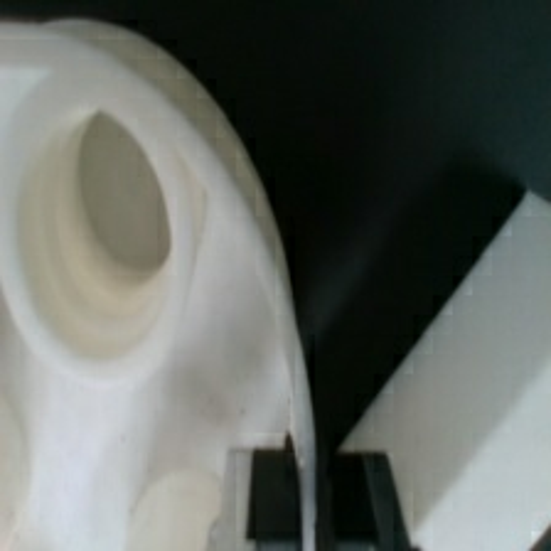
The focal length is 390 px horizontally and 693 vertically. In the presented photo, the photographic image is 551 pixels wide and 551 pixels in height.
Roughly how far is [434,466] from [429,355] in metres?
0.019

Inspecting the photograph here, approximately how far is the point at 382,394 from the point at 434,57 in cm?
5.1

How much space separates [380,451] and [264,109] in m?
0.056

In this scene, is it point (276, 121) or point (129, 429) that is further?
point (129, 429)

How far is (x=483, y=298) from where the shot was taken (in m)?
0.097

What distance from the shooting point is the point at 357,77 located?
9.2 centimetres

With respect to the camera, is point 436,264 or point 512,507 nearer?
point 512,507

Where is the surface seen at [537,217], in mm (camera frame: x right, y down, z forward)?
(63, -7, 95)

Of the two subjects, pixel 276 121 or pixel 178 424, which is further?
pixel 178 424

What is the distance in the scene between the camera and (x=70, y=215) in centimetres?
10.0

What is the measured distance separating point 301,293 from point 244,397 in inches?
0.98

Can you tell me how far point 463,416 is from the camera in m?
0.087

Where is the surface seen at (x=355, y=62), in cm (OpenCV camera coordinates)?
(1.8, -2.8, 9.2)

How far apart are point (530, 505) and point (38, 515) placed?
0.133 metres

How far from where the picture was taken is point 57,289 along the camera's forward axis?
3.93 inches

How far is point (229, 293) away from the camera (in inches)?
4.20

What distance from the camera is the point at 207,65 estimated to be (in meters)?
0.089

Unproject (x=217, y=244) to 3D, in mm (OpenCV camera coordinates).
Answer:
(-17, -4, 104)

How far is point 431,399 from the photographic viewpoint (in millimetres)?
95

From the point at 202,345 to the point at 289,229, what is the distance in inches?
1.26

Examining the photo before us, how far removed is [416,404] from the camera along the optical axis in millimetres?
98
